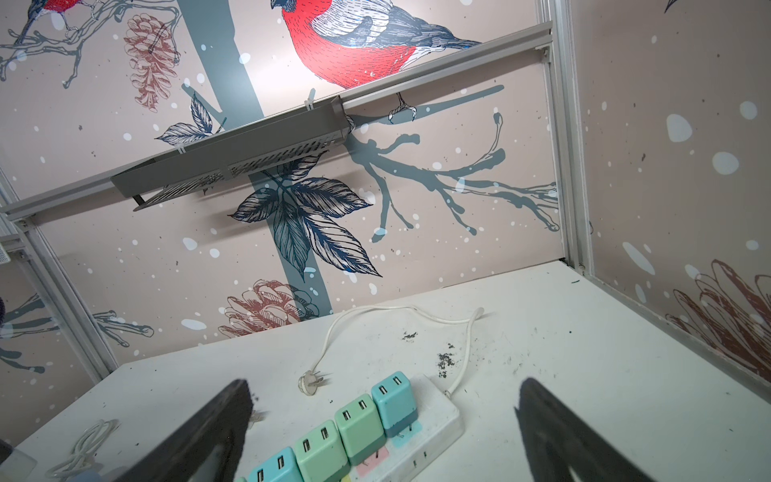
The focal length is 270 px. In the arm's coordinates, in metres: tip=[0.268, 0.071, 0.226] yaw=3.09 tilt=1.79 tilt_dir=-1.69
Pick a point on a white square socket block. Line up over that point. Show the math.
White square socket block: pixel (413, 449)
Where the gripper would land: below the image
Error right in the image: about -0.016 m
Error up in the image: about 0.137 m
Image right, in the arm's axes = (cos(yaw), sin(yaw)) = (cos(3.09), sin(3.09)) = (-0.999, 0.052)
Image up, in the arm's axes = (-sin(yaw), cos(yaw)) = (-0.052, -0.999)
Move = error right * image right + error up * image up = -0.016 * (-0.999, 0.052) + 0.137 * (-0.052, -0.999) = (0.009, -0.138) m
Target = tip + move = (0.268, 0.071) + (0.009, -0.138) = (0.277, -0.067) m
Distance to move = sqrt(0.009^2 + (-0.138)^2) = 0.138 m
Already lined up (within 0.02 m)? 0.138 >= 0.02, so no
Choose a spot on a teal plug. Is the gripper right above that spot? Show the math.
Teal plug: pixel (392, 392)
Where the gripper would land: below the image
Error right in the image: about -0.026 m
Error up in the image: about 0.160 m
Image right, in the arm's axes = (cos(yaw), sin(yaw)) = (cos(3.09), sin(3.09)) = (-0.999, 0.052)
Image up, in the arm's axes = (-sin(yaw), cos(yaw)) = (-0.052, -0.999)
Move = error right * image right + error up * image up = -0.026 * (-0.999, 0.052) + 0.160 * (-0.052, -0.999) = (0.018, -0.161) m
Target = tip + move = (0.268, 0.071) + (0.018, -0.161) = (0.286, -0.090) m
Distance to move = sqrt(0.018^2 + (-0.161)^2) = 0.162 m
Lined up (within 0.02 m)? 0.162 >= 0.02, so no
